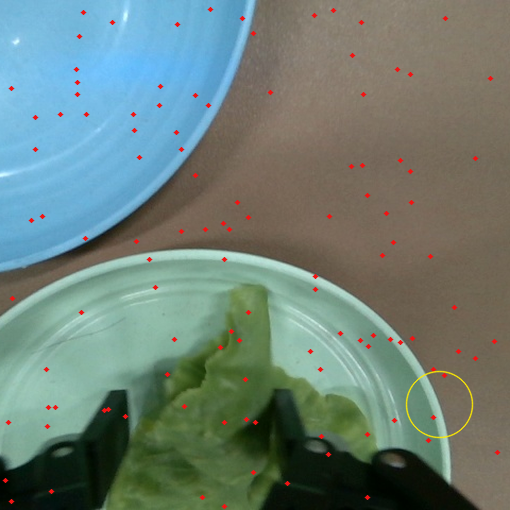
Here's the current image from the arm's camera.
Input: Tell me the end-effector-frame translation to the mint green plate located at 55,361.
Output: Your fingertips get to the mint green plate located at 55,361 if you move the hand 5.7 cm to the left, 1.8 cm up and 0.0 cm forward.
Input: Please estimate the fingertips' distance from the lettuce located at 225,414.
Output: The distance separating the lettuce located at 225,414 from the fingertips is 2.0 cm.
